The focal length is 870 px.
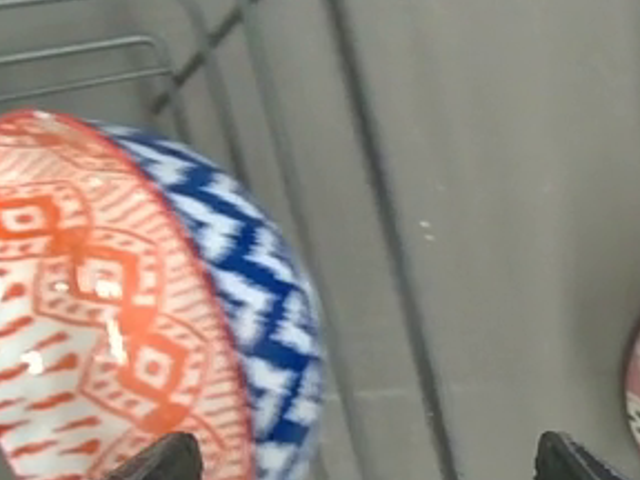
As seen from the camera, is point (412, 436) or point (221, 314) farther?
point (412, 436)

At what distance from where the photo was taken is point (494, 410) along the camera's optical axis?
323mm

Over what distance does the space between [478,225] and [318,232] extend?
6.3 centimetres

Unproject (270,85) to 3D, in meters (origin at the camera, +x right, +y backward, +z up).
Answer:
(-0.017, -0.308, 0.052)

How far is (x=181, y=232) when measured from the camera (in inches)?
6.77

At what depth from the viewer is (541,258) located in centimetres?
33.5

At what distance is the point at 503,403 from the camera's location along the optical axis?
32.4 centimetres

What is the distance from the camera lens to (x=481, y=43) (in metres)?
0.34

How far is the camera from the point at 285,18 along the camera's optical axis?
0.31 meters

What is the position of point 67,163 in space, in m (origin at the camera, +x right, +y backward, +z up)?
(-0.055, -0.198, 0.016)

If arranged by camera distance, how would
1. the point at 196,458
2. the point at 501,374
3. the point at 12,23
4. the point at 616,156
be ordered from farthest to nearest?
the point at 616,156
the point at 501,374
the point at 12,23
the point at 196,458

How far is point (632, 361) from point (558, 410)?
0.04 metres

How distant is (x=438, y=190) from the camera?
12.75 inches

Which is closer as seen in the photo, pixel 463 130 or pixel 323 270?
pixel 323 270

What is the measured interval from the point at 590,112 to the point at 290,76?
0.406 ft

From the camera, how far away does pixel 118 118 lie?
0.955 feet

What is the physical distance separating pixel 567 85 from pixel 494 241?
7.1 cm

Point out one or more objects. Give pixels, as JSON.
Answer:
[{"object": "red-and-blue patterned bowl", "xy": [134, 338]}]
